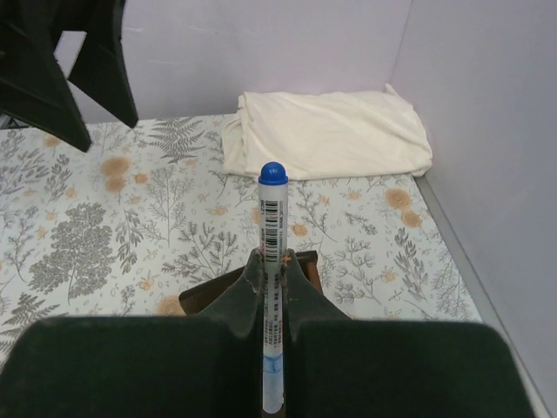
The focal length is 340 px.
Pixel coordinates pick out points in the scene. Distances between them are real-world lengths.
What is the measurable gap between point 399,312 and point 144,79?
0.57m

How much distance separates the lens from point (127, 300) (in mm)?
415

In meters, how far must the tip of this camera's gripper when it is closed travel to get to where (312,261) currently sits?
0.15

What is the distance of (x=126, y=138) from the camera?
59.7cm

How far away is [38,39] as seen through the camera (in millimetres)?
231

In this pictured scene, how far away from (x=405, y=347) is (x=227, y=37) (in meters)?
0.64

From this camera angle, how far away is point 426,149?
1.793ft

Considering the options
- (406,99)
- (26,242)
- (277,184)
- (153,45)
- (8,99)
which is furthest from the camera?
(406,99)

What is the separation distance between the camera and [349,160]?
1.802 feet

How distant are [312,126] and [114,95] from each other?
339mm

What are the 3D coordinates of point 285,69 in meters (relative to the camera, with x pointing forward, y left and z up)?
(0.634, -0.013, 0.267)

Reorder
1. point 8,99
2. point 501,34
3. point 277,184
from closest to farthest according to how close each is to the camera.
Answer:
point 277,184 → point 8,99 → point 501,34

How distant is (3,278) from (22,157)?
9.27 inches

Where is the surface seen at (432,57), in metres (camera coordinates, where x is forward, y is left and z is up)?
(0.531, -0.242, 0.243)

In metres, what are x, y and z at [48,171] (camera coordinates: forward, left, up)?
(0.545, 0.371, 0.066)

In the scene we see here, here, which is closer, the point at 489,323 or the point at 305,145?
the point at 489,323

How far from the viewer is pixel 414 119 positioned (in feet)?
1.88

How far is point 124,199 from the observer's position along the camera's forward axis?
51.2cm

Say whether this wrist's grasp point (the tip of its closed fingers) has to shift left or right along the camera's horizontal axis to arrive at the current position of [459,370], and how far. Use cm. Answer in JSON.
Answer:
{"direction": "right", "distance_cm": 1.8}

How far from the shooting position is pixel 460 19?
1.514 ft

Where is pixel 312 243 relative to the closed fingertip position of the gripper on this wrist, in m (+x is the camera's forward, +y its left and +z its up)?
(0.319, -0.047, -0.023)

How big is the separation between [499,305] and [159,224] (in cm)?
46.0

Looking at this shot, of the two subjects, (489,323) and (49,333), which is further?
(489,323)

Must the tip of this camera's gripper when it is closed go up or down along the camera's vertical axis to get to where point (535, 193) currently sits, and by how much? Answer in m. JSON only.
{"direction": "up", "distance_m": 0.040}

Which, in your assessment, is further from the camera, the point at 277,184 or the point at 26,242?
the point at 26,242

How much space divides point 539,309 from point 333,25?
0.52m

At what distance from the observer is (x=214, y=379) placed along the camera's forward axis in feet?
0.13
